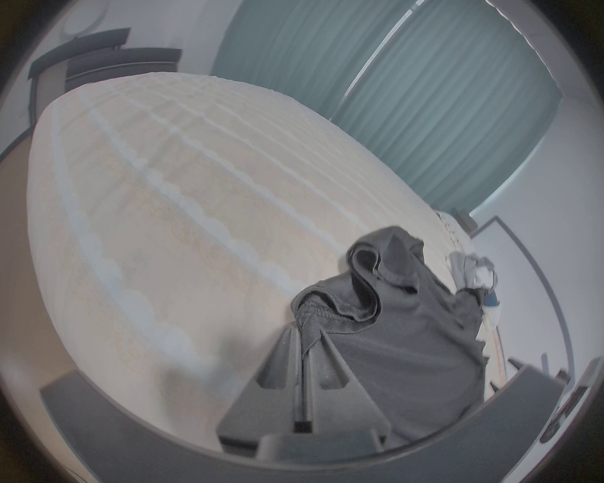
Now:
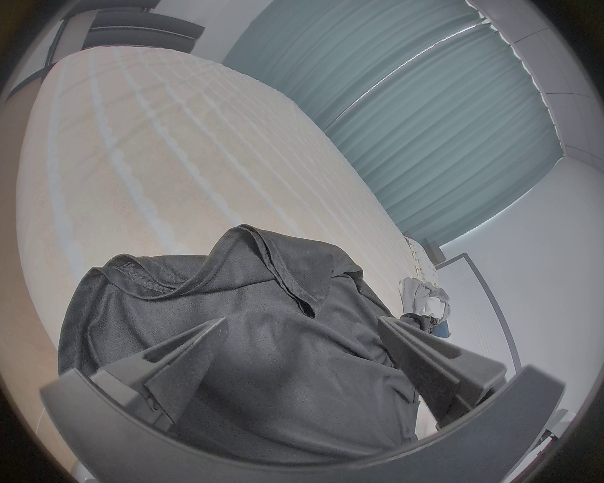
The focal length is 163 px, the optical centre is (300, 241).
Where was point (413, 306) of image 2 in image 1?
[464, 279]
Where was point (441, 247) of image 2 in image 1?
[470, 214]
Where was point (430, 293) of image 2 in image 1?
[477, 264]
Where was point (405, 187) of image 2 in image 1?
[423, 159]
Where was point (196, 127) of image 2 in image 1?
[227, 136]
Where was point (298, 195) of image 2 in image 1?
[345, 188]
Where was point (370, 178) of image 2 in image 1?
[386, 157]
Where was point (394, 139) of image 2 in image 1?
[401, 113]
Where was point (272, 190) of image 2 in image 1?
[324, 187]
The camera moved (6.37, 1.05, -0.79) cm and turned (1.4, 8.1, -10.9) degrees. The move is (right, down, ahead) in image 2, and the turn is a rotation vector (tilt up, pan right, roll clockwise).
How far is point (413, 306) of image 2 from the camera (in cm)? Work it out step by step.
Same point in image 1: (464, 279)
Lens distortion: too large to triangulate
Depth ~ 44.3 cm
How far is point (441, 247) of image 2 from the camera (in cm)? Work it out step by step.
Same point in image 1: (470, 214)
Lens distortion: too large to triangulate
Depth ~ 143.9 cm
